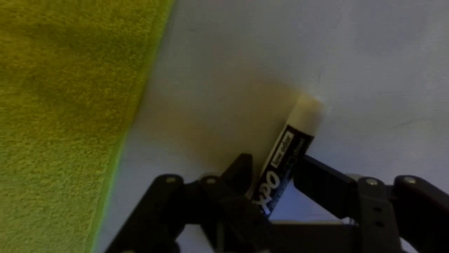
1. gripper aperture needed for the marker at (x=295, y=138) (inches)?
about 0.6 in
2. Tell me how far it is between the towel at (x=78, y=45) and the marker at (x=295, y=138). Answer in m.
about 0.131 m
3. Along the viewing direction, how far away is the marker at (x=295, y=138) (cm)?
about 13.7 cm
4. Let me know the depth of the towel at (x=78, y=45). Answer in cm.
about 14.5 cm
